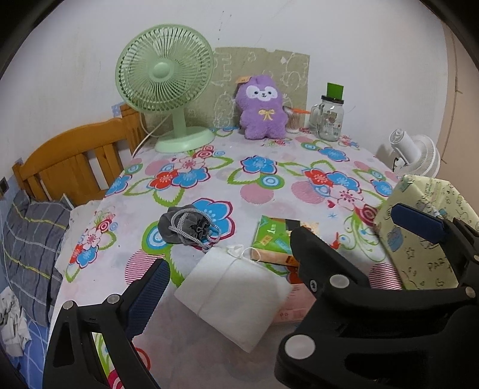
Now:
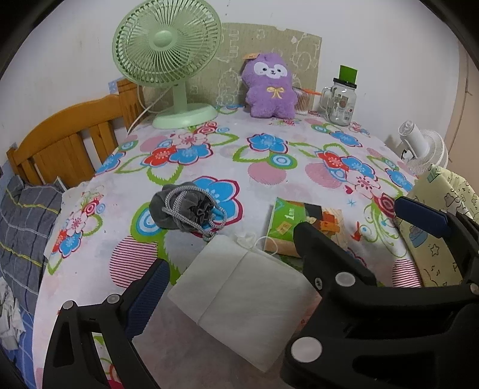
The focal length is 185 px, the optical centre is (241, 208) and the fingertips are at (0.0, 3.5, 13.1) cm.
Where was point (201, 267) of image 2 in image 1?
[200, 271]
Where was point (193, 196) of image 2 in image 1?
[193, 216]
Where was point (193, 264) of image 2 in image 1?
[194, 270]
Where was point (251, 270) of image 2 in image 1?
[238, 272]
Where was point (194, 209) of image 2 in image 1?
[194, 227]
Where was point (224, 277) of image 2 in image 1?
[217, 278]
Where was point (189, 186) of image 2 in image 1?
[190, 208]
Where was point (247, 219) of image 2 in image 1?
[238, 234]
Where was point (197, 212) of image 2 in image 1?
[197, 229]
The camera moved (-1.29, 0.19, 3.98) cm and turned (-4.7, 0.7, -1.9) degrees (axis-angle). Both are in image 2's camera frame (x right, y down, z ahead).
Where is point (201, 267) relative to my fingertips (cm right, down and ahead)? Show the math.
Match in image 1: (200, 271)
Lens distortion: too large to triangulate
Depth ≈ 12.3 cm
Right of the camera ≈ -2.8 cm
Down from the camera ≈ 4.1 cm
Offset = (right, down, depth) - fingertips = (-2.8, 4.1, 12.3) - (0.0, 3.5, 13.1) = (-2.8, 0.6, -0.8) cm
Between the fingers? maybe
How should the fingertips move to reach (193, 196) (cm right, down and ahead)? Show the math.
Match in image 1: (193, 216)
Lens distortion: small
With the camera's turn undone = (193, 216) rotated by (4.7, -0.7, 1.9) degrees = (191, 199)
Parallax in y = 199 - 196 = 3 px, too small to triangulate
Depth ≈ 15.7 cm
Right of the camera = (x - centre x) * depth / focal length = (193 - 241) * 15.7 / 185 = -4.1 cm
Down from the camera = (y - centre y) * depth / focal length = (196 - 208) * 15.7 / 185 = -1.0 cm
Offset = (right, down, depth) - fingertips = (-4.1, -1.0, 15.7) - (0.0, 3.5, 13.1) = (-4.1, -4.5, 2.6) cm
Between the fingers? no
